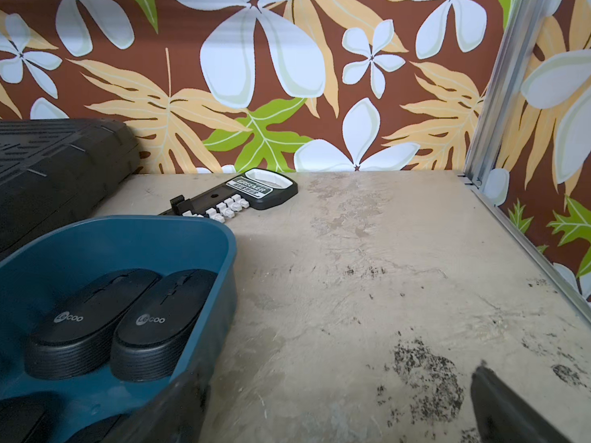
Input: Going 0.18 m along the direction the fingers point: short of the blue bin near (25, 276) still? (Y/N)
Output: N
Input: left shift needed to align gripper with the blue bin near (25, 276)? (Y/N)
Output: Y
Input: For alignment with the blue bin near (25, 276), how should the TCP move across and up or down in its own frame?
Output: 0.236 m left; 0.034 m down
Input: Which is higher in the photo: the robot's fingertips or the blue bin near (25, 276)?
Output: the blue bin near (25, 276)
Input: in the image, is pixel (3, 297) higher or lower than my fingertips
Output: higher
